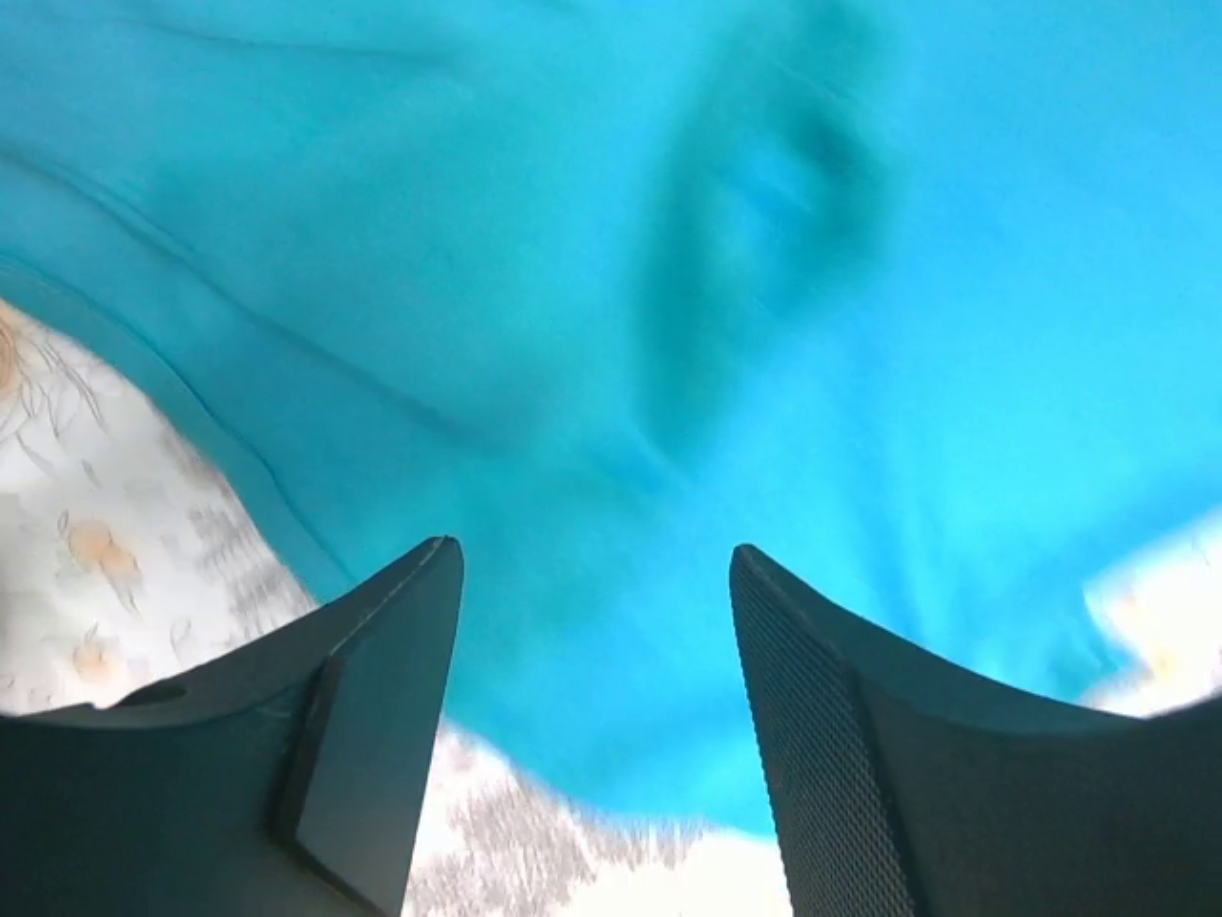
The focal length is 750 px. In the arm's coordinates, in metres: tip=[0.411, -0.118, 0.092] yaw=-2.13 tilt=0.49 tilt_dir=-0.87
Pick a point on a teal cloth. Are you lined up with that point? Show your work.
Teal cloth: pixel (604, 291)
Where the gripper would land: (548, 420)
Offset right in the picture ≈ 0.016 m
Offset up in the picture ≈ 0.037 m
Picture right, in the arm's axes = (cos(yaw), sin(yaw)) = (cos(-2.13), sin(-2.13)) = (-0.531, -0.848)
Picture up, in the arm's axes = (-sin(yaw), cos(yaw)) = (0.848, -0.531)
Move = offset right × picture right + offset up × picture up = 0.016 × (-0.531, -0.848) + 0.037 × (0.848, -0.531) = (0.023, -0.033) m
Target = tip + move = (0.411, -0.118) + (0.023, -0.033) = (0.434, -0.151) m
Distance to move = √(0.023² + (-0.033)²) = 0.040 m
Lined up (within 0.02 m)? 0.040 ≥ 0.02, so no
